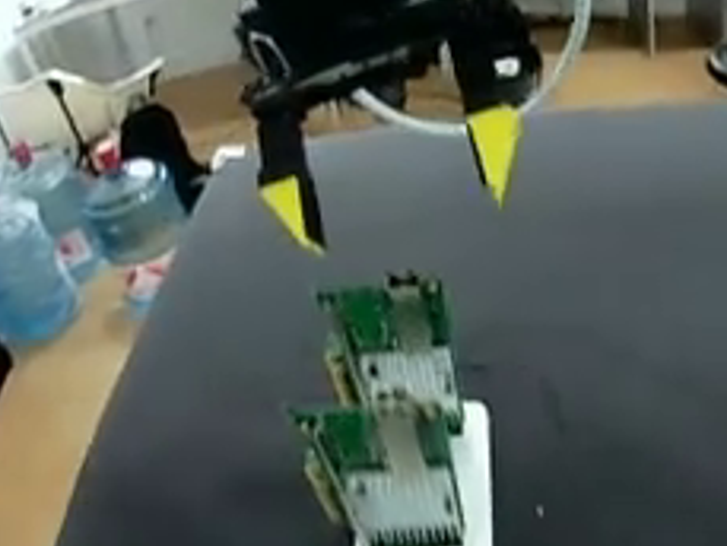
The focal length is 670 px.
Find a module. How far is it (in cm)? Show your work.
Pixel: (385, 328)
Opposite edges: (328, 367), (448, 349)
Apparent size = sqrt((448 - 328)^2 + (367 - 349)^2) = 121 px
True size ≈ 6.5 cm
Distance from the camera = focal length * true size / apparent size = 670 * 6.5 / 121 = 36.0 cm
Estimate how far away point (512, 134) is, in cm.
29.7
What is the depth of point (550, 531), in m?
0.37
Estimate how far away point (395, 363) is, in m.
0.35
